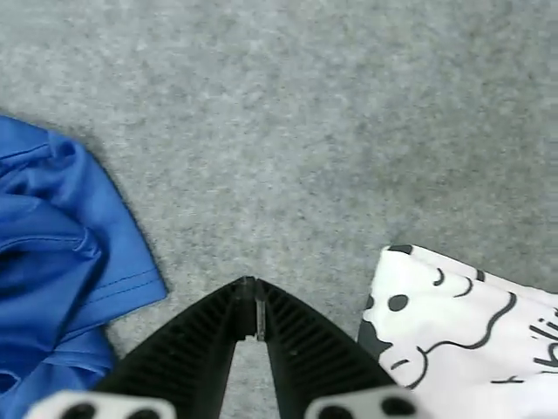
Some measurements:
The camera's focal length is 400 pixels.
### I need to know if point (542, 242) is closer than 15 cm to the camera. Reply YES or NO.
NO

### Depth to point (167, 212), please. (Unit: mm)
About 204 mm

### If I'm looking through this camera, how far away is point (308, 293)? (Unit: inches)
About 8.6 in

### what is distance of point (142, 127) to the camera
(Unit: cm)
About 19.5 cm

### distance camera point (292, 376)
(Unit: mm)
About 85 mm

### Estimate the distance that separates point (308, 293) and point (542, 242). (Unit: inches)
About 5.2 in

